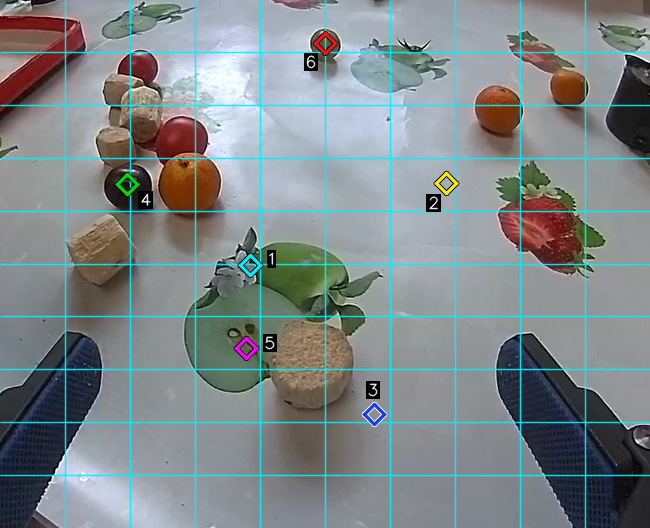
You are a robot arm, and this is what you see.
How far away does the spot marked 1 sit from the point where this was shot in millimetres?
Approx. 244mm.

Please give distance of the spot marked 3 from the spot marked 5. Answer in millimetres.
Approx. 65mm.

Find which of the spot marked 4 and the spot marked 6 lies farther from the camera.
The spot marked 6.

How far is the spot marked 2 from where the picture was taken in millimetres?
Approx. 293mm.

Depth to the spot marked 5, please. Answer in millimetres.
Approx. 216mm.

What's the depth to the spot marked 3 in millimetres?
Approx. 200mm.

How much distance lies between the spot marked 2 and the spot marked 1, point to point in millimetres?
Approx. 135mm.

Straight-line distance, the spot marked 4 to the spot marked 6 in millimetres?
Approx. 212mm.

